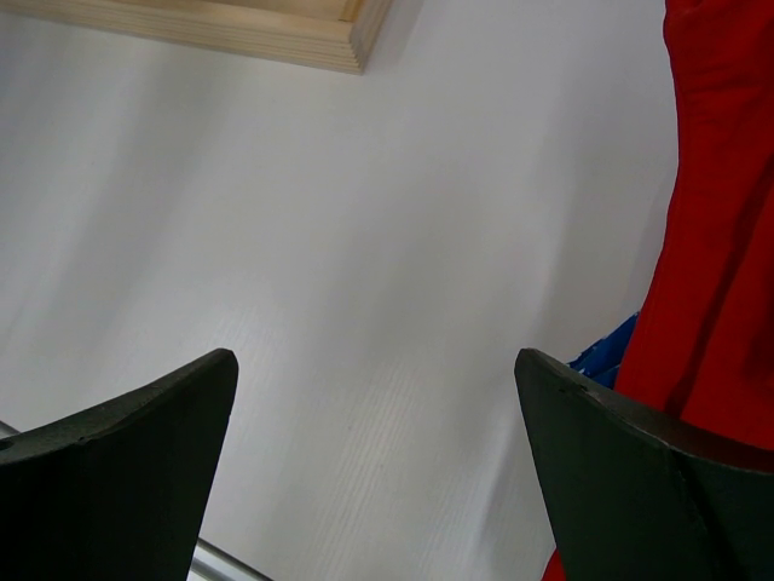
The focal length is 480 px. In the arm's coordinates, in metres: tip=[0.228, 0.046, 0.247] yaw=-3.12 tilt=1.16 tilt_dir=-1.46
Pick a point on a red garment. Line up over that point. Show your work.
Red garment: pixel (699, 356)
Going straight down, the gripper lands at: (440, 403)
Offset right in the picture ~ 0.116 m
Offset up in the picture ~ 0.005 m
Picture right, in the arm's axes = (cos(yaw), sin(yaw)) = (cos(-3.12), sin(-3.12)) = (-1.000, -0.022)
Picture up, in the arm's axes = (-sin(yaw), cos(yaw)) = (0.022, -1.000)
Move = offset right * picture right + offset up * picture up = 0.116 * (-1.000, -0.022) + 0.005 * (0.022, -1.000) = (-0.116, -0.008) m
Goal = tip + move = (0.228, 0.046) + (-0.116, -0.008) = (0.112, 0.038) m
Length of the move = sqrt((-0.116)**2 + (-0.008)**2) = 0.116 m
Lined up before moving (within 0.02 m)? 0.116 >= 0.02, so no
